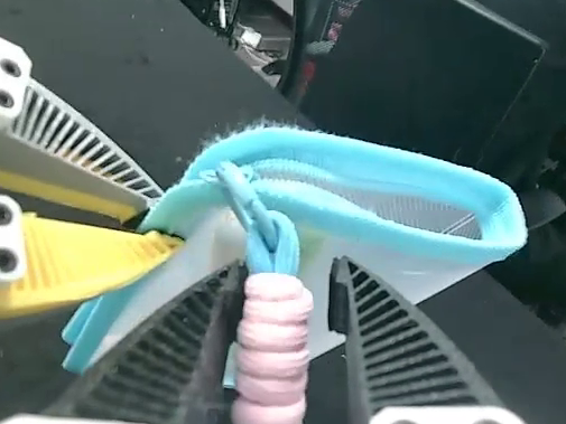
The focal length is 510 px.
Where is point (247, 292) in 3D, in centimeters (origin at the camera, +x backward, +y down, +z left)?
(-12.5, 2.0, 0.9)

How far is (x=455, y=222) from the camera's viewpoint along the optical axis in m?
0.219

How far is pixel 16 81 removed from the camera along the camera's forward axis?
15.2 cm

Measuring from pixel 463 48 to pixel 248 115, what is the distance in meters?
0.291

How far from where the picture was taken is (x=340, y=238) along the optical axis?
0.183 m

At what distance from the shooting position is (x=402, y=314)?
0.360 ft

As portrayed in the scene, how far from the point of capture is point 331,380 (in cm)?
34.2

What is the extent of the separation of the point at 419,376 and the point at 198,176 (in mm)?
118

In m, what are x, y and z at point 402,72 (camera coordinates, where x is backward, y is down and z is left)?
(-0.693, -0.194, -0.166)

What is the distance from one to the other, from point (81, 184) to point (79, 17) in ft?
1.456

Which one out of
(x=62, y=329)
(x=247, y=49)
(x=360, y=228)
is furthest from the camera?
(x=247, y=49)

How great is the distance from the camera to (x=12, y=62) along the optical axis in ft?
0.501

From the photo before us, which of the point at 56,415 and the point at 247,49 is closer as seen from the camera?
the point at 56,415

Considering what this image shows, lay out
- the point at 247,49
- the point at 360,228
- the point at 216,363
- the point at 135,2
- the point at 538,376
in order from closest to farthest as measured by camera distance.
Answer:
the point at 216,363 < the point at 360,228 < the point at 538,376 < the point at 135,2 < the point at 247,49

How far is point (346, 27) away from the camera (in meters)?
0.723

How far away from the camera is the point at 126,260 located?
0.167 m

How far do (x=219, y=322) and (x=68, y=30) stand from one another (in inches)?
20.33

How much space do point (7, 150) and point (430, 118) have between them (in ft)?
2.022

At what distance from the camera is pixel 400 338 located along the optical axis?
0.332ft

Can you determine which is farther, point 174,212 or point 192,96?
point 192,96

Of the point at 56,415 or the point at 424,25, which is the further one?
the point at 424,25

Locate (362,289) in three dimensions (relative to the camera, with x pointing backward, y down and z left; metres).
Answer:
(-0.119, 0.018, -0.018)

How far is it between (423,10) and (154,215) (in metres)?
0.553
